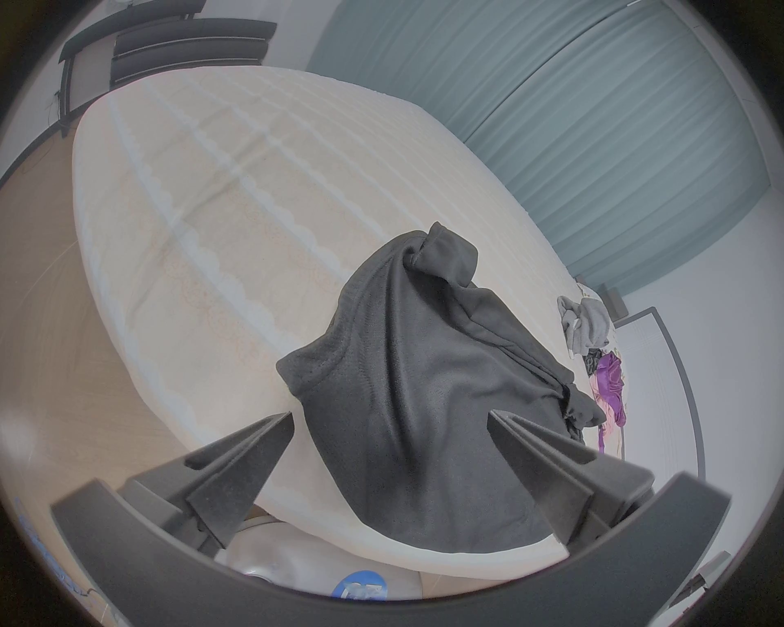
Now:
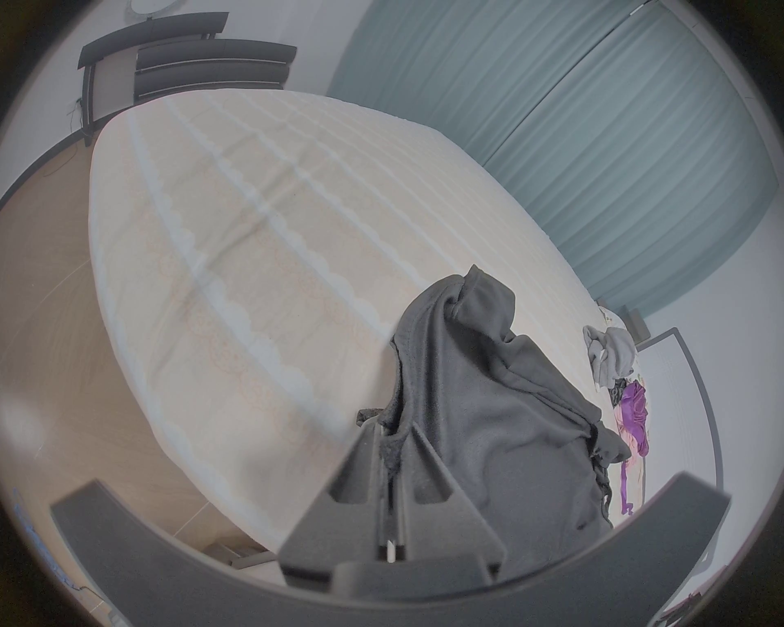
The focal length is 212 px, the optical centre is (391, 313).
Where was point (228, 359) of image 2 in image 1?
[199, 295]
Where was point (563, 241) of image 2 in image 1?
[542, 219]
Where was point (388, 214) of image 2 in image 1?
[355, 177]
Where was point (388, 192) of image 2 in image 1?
[358, 158]
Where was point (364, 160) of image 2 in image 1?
[336, 129]
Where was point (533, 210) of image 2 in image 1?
[513, 187]
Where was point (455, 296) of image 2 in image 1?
[415, 248]
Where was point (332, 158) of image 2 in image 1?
[304, 127]
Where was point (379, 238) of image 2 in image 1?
[344, 197]
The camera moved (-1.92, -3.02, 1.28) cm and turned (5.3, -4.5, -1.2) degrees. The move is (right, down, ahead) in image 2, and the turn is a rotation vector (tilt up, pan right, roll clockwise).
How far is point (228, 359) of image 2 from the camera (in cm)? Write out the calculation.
In image 1: (199, 295)
Lens distortion: too large to triangulate
Depth by eye ≈ 10.4 cm
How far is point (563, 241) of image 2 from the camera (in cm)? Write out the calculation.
In image 1: (542, 219)
Lens distortion: too large to triangulate
Depth by eye ≈ 118.9 cm
